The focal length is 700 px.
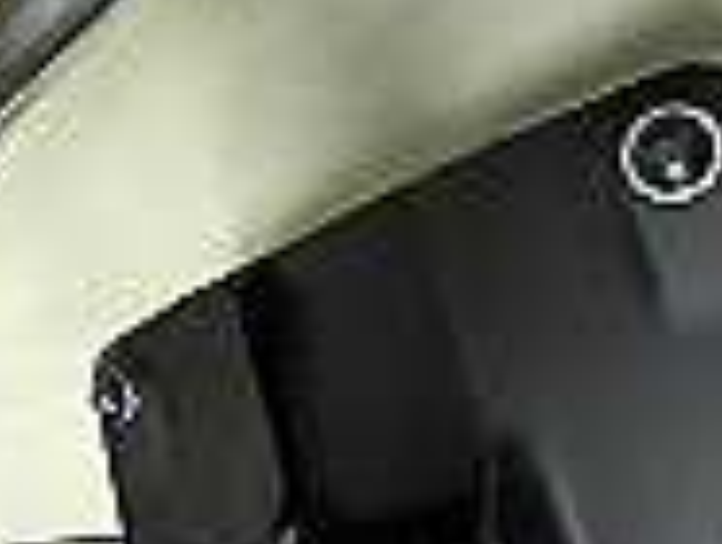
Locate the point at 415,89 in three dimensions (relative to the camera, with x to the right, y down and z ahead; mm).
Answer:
(61, -203, 776)

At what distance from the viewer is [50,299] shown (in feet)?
4.012

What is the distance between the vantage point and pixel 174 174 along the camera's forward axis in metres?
1.008

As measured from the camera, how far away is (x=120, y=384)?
671 millimetres

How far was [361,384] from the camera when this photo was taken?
0.569 meters

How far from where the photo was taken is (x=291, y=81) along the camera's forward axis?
0.869 m

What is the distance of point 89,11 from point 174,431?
45.7 centimetres

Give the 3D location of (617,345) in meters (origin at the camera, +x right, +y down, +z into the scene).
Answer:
(0.151, 0.044, 0.403)

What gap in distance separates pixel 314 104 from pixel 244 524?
0.490 m

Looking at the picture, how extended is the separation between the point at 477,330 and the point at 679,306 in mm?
128

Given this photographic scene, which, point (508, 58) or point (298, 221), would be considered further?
point (298, 221)

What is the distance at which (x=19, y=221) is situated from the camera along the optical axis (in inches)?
48.79

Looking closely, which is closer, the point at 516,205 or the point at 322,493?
the point at 516,205

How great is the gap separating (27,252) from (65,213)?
13.4cm

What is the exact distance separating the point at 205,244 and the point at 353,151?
28.2 cm

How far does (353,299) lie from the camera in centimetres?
57.6

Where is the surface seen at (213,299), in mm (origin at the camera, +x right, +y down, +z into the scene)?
(-125, 23, 615)

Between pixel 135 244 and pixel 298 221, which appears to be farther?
pixel 135 244

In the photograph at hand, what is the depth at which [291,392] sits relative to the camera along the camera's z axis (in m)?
0.601

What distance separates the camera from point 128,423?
0.687 metres

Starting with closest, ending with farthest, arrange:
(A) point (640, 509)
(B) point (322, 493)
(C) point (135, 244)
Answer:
(A) point (640, 509) < (B) point (322, 493) < (C) point (135, 244)

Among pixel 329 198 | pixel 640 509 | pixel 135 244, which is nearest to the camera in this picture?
pixel 640 509

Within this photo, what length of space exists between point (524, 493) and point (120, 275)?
2.739 feet
